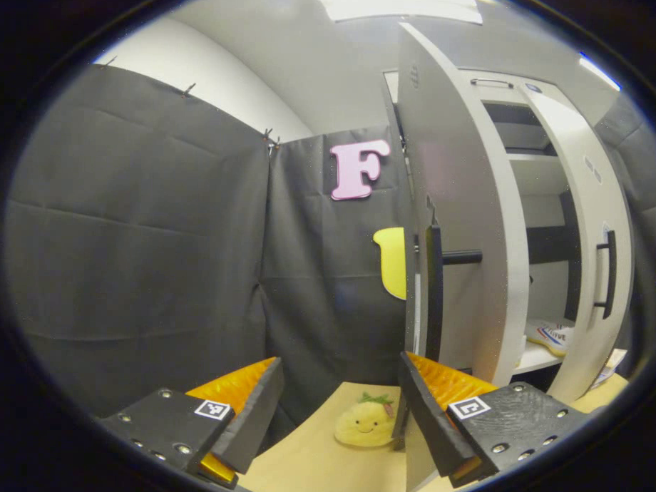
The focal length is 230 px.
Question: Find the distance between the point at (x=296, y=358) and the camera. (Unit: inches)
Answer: 39.3 inches.

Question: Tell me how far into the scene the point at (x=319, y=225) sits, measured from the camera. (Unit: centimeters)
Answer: 101.2 centimeters.

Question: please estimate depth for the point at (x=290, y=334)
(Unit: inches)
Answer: 39.9 inches.

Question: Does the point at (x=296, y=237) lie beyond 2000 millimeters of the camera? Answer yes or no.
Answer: No.

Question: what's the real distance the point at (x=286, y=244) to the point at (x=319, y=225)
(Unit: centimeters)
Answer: 18.9 centimeters.

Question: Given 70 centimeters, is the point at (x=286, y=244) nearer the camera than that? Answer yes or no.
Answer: No.

